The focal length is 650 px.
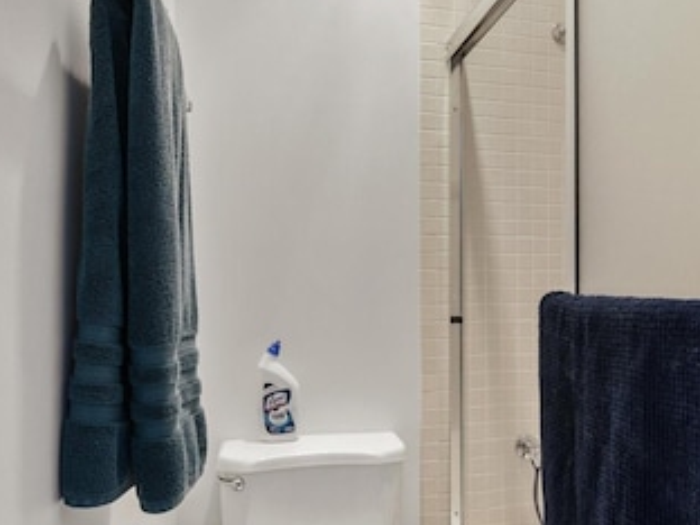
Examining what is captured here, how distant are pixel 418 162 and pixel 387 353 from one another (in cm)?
53

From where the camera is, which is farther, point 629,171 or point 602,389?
point 629,171

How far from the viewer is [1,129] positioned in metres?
0.70

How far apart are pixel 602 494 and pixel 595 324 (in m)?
0.22

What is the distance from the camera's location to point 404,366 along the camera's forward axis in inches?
69.1

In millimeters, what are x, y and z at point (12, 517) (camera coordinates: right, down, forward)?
(-329, 255, 689)

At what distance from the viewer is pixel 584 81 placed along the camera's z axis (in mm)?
1081

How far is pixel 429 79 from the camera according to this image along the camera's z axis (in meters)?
1.82

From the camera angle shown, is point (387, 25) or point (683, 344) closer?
point (683, 344)

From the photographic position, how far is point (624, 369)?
75cm

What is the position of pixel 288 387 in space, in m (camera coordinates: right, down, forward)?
(-0.15, 0.32, 1.68)

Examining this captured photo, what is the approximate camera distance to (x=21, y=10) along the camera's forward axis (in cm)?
75

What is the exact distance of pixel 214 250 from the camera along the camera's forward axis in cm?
173

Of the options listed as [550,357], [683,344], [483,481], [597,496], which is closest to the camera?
[683,344]

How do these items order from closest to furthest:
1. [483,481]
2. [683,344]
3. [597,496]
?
[683,344]
[597,496]
[483,481]

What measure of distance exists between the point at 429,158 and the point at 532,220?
0.41 m

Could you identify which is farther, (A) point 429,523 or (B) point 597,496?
(A) point 429,523

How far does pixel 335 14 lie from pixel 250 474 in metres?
1.21

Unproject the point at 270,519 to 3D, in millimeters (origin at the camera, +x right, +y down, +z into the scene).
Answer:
(-180, 614, 1566)

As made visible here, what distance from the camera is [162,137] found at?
0.89 metres

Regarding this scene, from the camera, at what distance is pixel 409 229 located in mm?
1786

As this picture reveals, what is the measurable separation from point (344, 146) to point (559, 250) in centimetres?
76

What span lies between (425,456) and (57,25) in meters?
1.33
